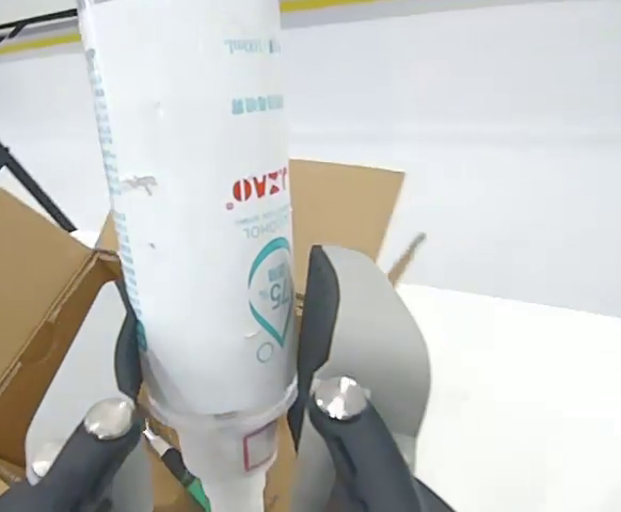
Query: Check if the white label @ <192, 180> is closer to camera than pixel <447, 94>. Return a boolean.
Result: True
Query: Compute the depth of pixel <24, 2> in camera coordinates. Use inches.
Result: 109.1 inches.
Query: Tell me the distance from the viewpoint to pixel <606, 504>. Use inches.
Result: 16.6 inches.
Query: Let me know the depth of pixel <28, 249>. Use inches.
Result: 19.2 inches.
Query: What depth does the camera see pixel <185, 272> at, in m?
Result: 0.099 meters.
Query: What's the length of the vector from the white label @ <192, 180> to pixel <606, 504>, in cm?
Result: 46.3 centimeters.
